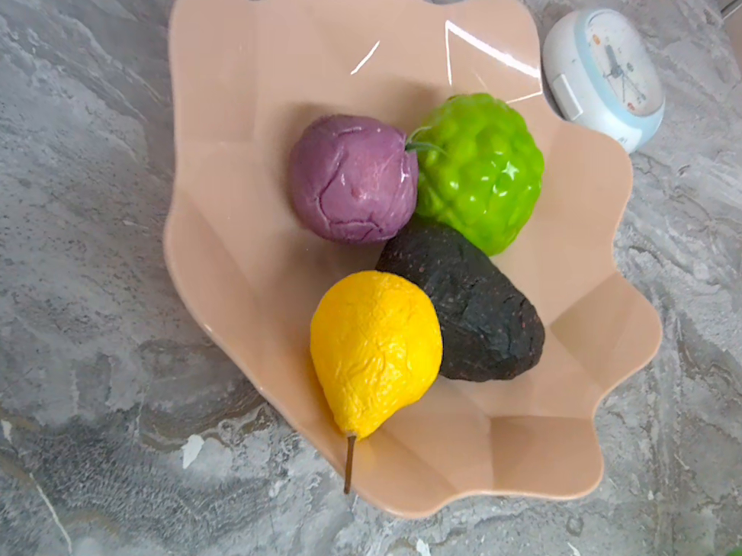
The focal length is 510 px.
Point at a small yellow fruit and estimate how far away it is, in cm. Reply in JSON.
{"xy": [376, 323], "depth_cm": 18.3}
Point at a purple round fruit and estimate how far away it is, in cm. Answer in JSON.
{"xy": [351, 164], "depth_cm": 20.9}
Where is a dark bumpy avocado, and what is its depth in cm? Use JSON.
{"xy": [493, 332], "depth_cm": 23.1}
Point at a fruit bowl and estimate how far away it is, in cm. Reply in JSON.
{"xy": [340, 43], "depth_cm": 24.7}
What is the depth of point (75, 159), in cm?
21.3
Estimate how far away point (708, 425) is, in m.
0.393
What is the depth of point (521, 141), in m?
0.236
